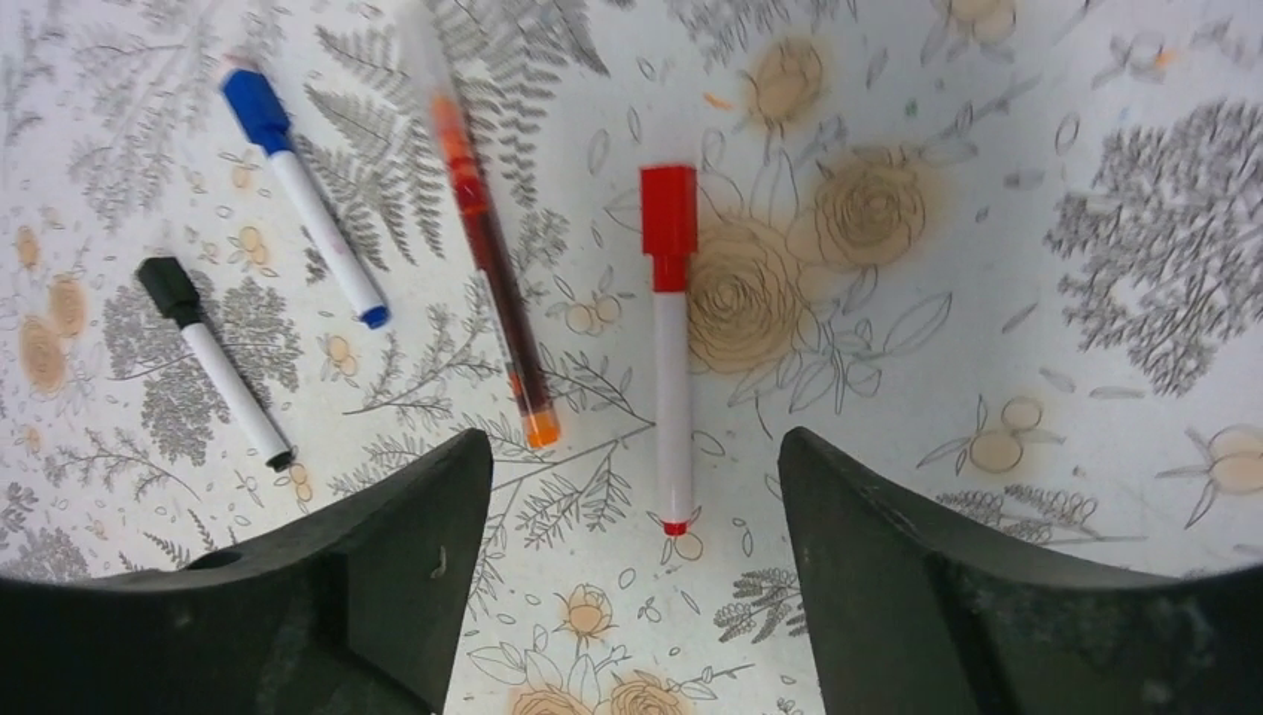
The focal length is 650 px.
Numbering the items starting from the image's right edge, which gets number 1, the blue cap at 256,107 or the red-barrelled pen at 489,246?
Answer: the red-barrelled pen
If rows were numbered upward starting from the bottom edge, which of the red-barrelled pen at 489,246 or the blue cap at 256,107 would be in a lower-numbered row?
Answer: the red-barrelled pen
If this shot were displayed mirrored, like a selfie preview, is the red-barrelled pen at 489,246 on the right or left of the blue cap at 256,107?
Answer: left
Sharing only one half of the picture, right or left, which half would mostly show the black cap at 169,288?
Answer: left
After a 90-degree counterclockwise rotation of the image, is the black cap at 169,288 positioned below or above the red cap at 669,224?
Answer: below
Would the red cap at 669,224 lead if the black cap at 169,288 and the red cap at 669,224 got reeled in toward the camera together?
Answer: yes
